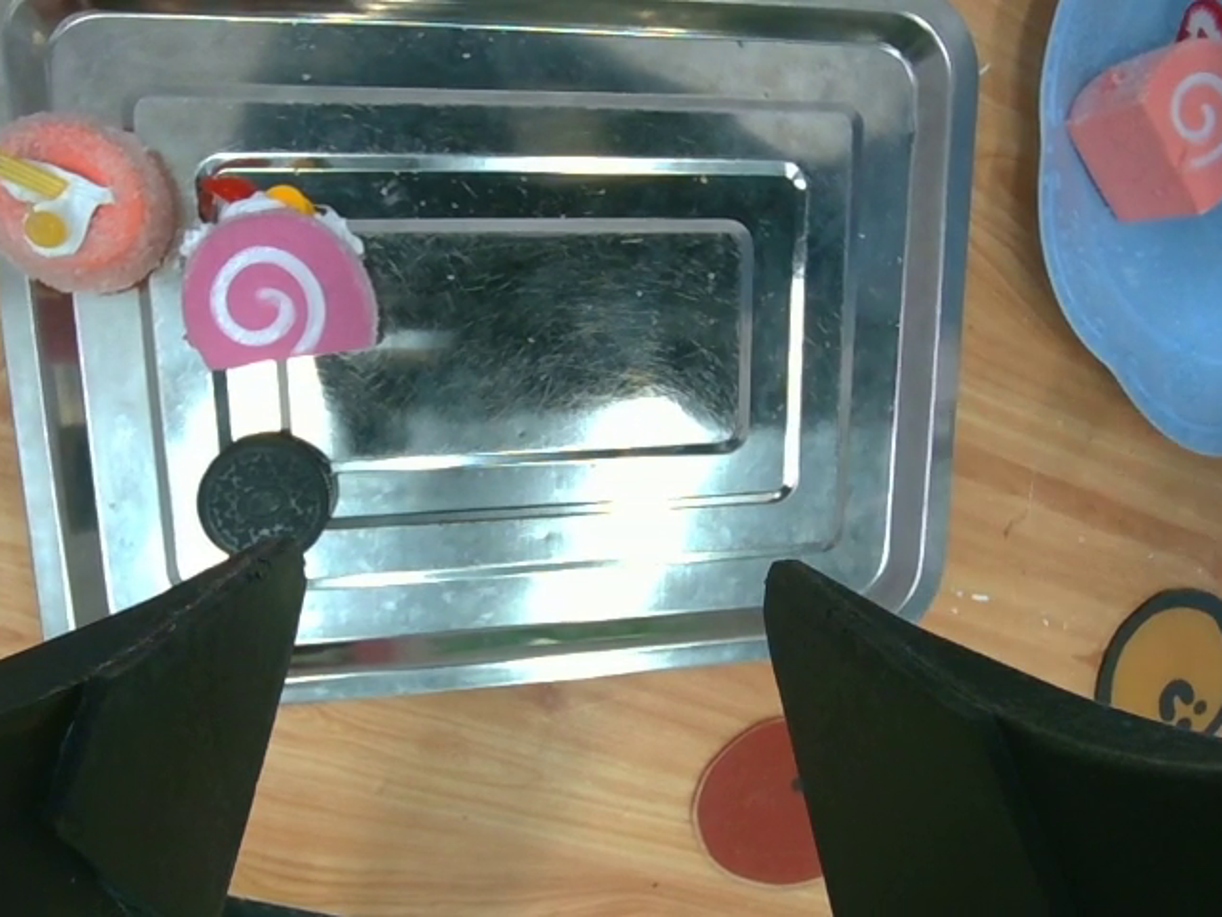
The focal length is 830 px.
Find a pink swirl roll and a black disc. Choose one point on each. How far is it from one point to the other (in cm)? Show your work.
Pink swirl roll: pixel (1165, 123), depth: about 29.5 cm
Black disc: pixel (266, 497), depth: about 28.9 cm
Offset in the image plane: about 35.0 cm
Depth offset = 29.5 - 28.9 = 0.6 cm
Total distance = sqrt(offset in the image plane^2 + depth offset^2) = sqrt(35.0^2 + 0.6^2) = 35.0 cm
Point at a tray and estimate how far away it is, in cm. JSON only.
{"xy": [648, 186], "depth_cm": 30.6}
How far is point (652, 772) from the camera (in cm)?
35.0
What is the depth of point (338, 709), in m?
0.321
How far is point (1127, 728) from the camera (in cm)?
7.6
